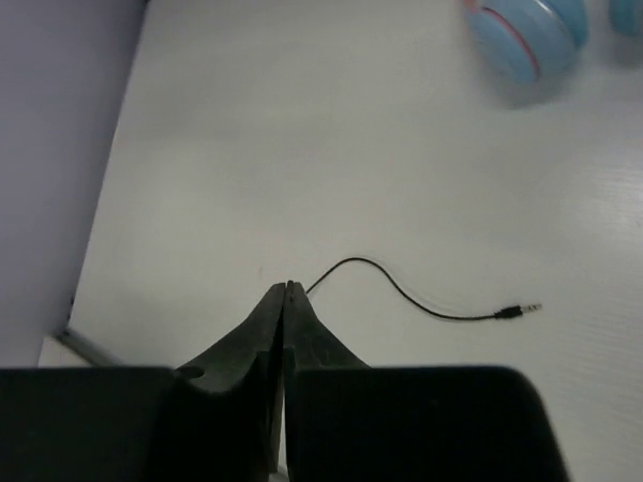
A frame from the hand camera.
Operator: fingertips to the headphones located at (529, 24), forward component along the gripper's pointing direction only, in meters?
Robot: 0.21 meters.
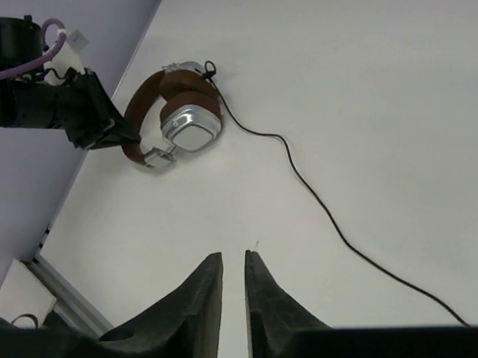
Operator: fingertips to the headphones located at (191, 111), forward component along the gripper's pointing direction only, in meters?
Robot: 0.32 meters.
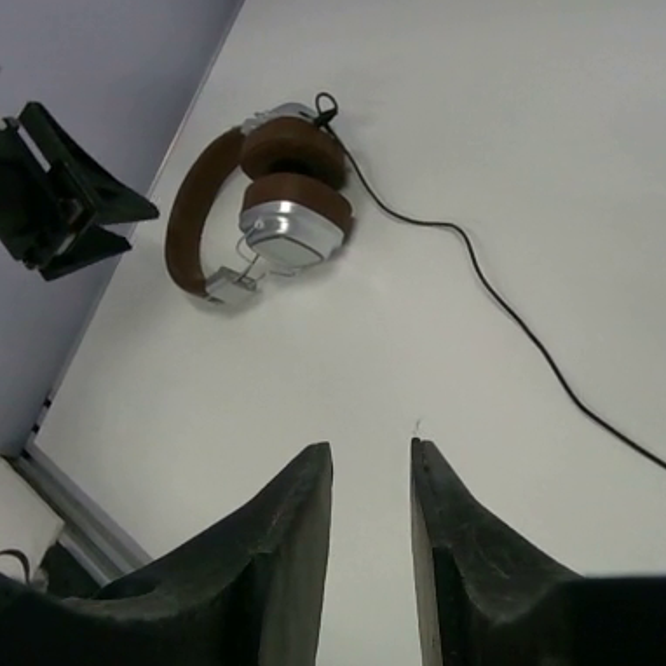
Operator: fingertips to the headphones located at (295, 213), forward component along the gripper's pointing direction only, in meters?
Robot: 0.31 meters.
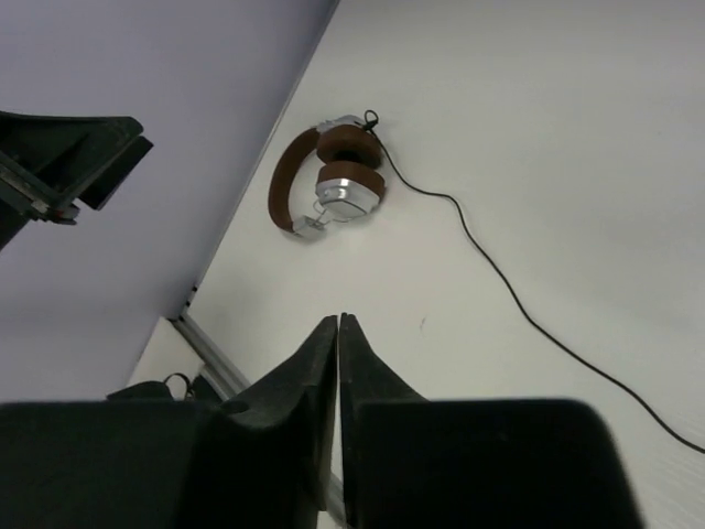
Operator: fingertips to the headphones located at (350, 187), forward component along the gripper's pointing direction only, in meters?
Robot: 0.30 meters.
